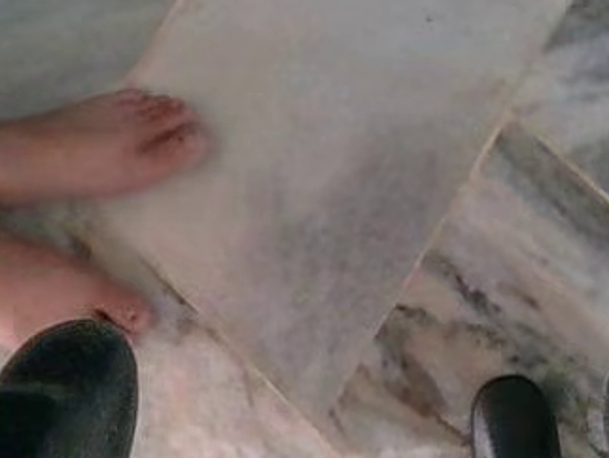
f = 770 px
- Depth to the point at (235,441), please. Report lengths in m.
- 0.650m.
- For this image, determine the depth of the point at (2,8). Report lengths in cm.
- It's roughly 73.2cm from the lens.
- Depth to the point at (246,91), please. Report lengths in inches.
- The point at (246,91) sits about 27.1in away.
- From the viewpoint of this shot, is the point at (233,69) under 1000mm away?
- Yes
